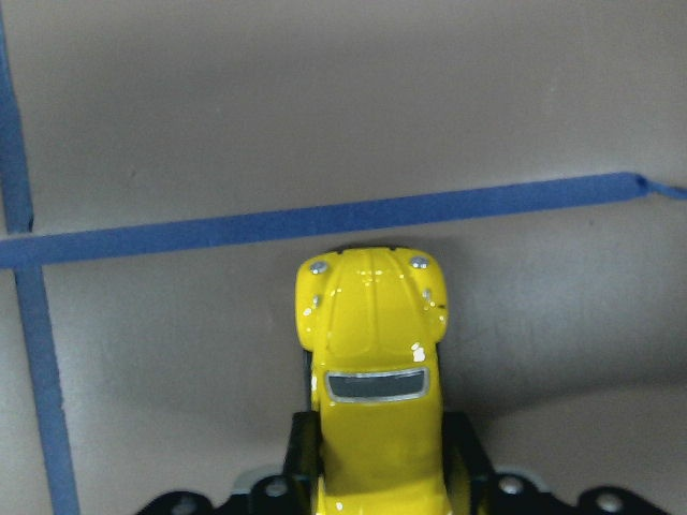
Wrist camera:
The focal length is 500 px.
the spot at (578, 480) observed depth ... 18.3 cm
the car range from camera ... 14.2 cm
